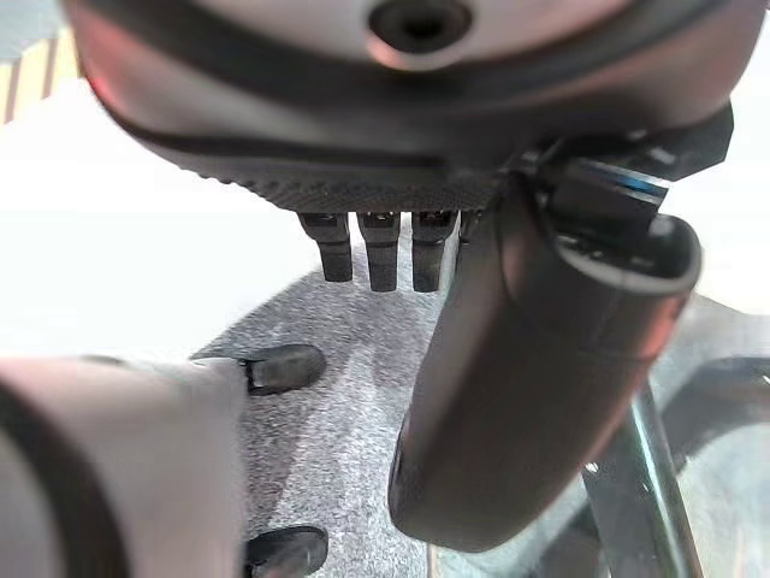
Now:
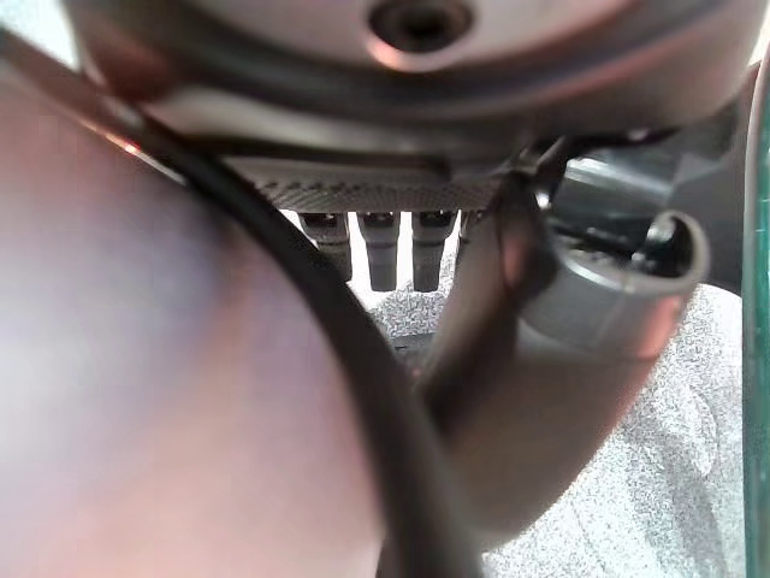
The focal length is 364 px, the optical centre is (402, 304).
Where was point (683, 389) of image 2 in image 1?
hidden
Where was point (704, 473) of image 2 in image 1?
hidden
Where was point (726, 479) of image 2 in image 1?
hidden
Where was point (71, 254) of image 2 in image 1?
out of view
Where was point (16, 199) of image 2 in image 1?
out of view
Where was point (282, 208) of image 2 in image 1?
on the gripper
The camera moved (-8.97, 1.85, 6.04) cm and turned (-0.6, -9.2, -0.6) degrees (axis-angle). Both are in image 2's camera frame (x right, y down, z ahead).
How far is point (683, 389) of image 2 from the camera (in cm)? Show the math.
Same point in image 1: hidden, so can't triangulate
Depth by eye ≈ 54.8 cm
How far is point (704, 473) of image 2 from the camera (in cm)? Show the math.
Same point in image 1: hidden, so can't triangulate
Depth by eye ≈ 53.8 cm
